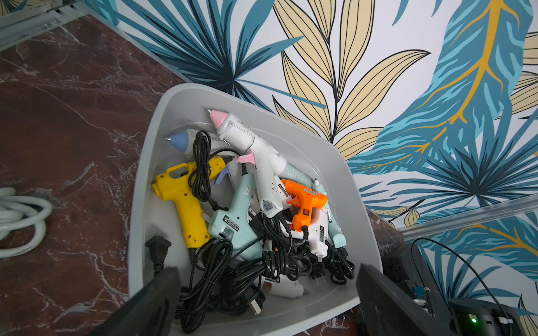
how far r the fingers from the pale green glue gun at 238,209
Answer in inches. About 8 in.
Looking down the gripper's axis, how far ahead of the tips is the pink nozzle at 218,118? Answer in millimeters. About 246 mm.
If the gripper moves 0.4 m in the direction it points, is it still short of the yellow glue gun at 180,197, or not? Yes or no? No.
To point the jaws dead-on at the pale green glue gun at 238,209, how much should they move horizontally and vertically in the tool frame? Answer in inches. Left by 2 in; down by 4 in.
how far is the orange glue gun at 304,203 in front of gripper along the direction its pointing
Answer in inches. About 9 in.
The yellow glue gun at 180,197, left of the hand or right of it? Left.
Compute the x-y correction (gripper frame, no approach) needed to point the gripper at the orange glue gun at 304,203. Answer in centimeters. Right by 7 cm; down by 13 cm.
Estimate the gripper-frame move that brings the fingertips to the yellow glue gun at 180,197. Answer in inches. Left by 5 in; down by 3 in; forward by 6 in.
